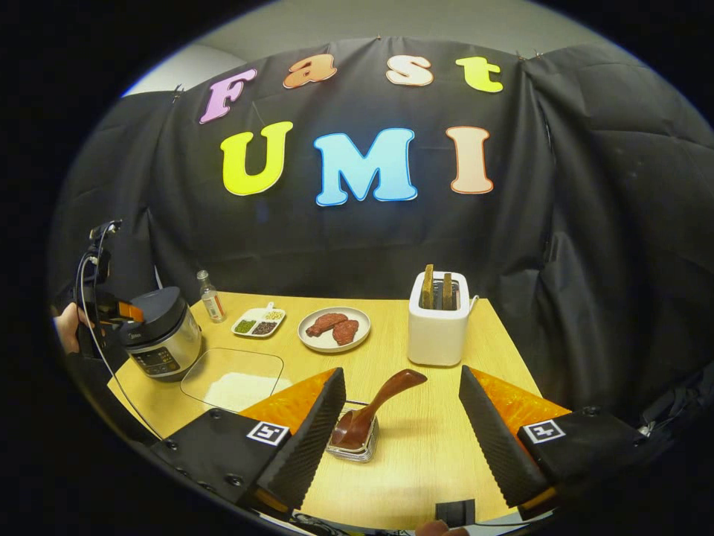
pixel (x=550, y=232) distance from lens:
74.0 cm
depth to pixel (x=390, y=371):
47.3 cm
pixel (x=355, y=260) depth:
93.7 cm
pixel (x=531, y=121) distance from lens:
62.1 cm
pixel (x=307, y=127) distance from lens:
75.5 cm
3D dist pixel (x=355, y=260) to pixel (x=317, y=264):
15.1 cm
